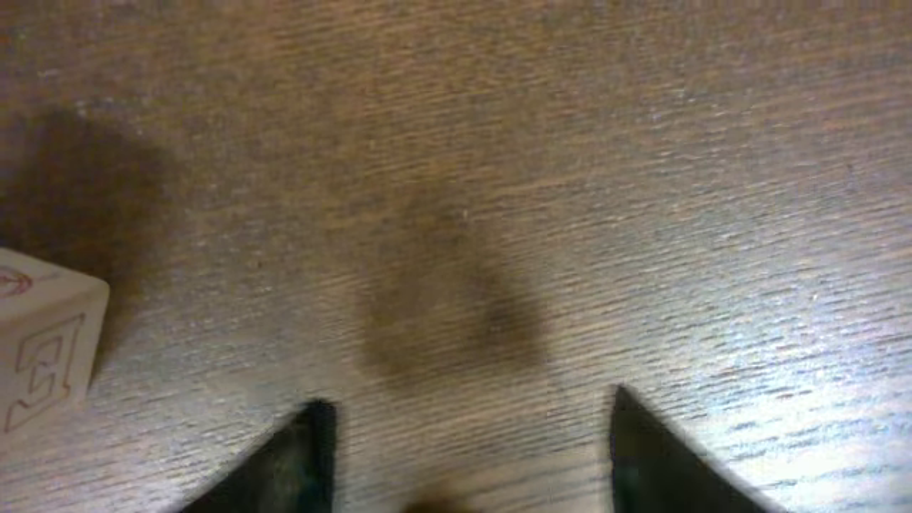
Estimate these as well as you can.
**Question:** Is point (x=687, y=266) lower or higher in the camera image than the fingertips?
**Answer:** higher

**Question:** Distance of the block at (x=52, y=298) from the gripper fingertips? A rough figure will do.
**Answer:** 8 centimeters

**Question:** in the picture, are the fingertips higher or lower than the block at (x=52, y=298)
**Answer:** lower

